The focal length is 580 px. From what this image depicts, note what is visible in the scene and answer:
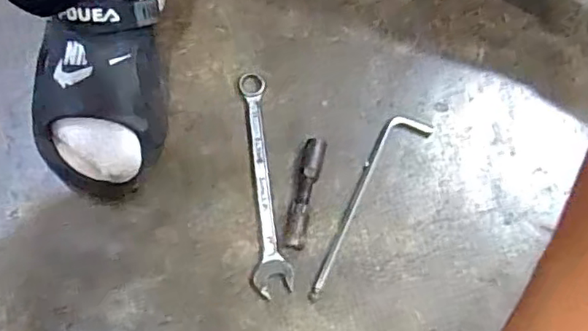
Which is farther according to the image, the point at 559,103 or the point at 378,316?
the point at 559,103

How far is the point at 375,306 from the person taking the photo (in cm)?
50.4

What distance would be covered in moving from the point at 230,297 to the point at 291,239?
0.07 m

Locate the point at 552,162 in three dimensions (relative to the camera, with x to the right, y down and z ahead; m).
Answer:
(0.246, -0.003, 0.553)

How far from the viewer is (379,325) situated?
0.50 m

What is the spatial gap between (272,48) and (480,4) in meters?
0.23

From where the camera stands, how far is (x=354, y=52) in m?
0.59

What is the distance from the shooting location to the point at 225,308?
50.1 centimetres

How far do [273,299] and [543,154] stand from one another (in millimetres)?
292

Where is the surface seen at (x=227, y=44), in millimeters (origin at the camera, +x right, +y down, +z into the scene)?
(-67, -122, 586)

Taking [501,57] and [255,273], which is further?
[501,57]

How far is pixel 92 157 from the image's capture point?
1.659ft

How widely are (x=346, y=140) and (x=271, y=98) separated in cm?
8.4

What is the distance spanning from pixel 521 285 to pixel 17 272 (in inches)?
17.37

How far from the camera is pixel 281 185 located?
1.758 feet

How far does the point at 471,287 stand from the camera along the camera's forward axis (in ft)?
1.69

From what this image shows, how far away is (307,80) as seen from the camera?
579mm

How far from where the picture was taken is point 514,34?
607mm

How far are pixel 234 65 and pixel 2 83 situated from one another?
0.746ft

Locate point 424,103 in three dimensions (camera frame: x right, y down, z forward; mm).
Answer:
(130, -61, 577)

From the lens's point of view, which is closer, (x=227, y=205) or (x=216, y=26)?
(x=227, y=205)
